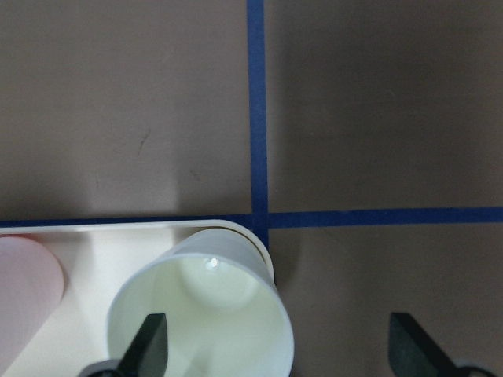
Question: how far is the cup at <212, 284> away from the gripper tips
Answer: 8.2 centimeters

